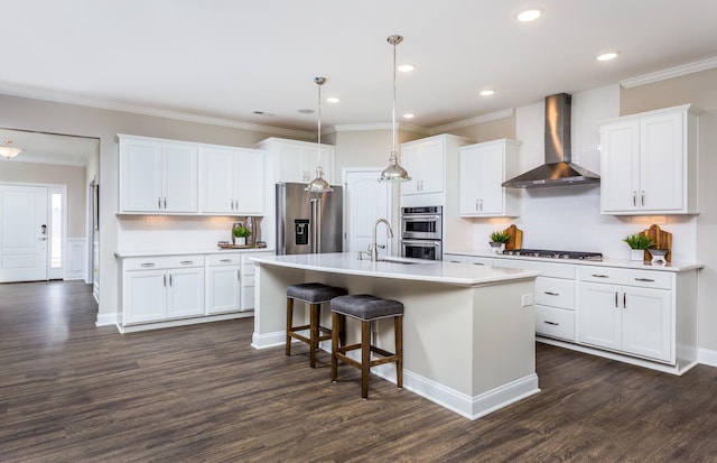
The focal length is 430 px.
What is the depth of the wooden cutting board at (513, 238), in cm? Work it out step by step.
Edges: (513, 224), (513, 250)
Physical span ≈ 32.9 cm
Apparent span = 250 − 224 = 26 px
Depth = focal length × physical span ÷ apparent span = 430 × 32.9 ÷ 26 = 544.1 cm
